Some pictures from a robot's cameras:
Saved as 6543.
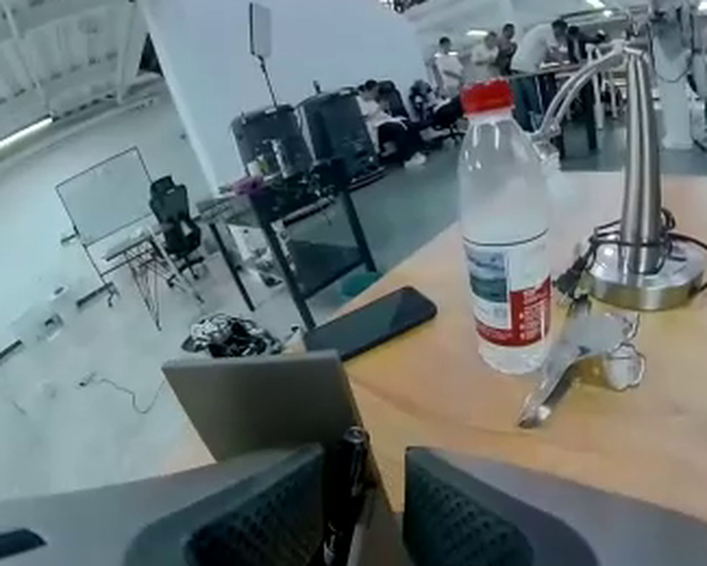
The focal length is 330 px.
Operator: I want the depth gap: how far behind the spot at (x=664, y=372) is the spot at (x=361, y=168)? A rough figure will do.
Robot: Depth difference is 11 feet.
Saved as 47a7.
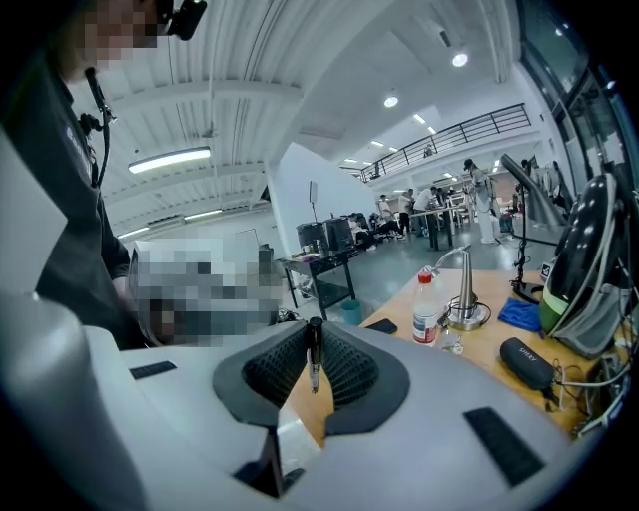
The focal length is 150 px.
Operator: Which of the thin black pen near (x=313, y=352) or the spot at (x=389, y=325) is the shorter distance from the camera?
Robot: Looks like the thin black pen near (x=313, y=352).
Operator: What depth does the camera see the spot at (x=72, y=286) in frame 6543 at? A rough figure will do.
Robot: I'd say 13 feet.
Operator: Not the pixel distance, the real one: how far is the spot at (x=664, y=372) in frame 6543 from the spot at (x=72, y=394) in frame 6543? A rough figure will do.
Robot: approx 12 feet
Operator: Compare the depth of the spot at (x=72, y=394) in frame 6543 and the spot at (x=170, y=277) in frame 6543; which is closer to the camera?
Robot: Pretty sure it's the spot at (x=72, y=394) in frame 6543.
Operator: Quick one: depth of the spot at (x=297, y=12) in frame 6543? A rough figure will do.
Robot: The depth is 10 feet.
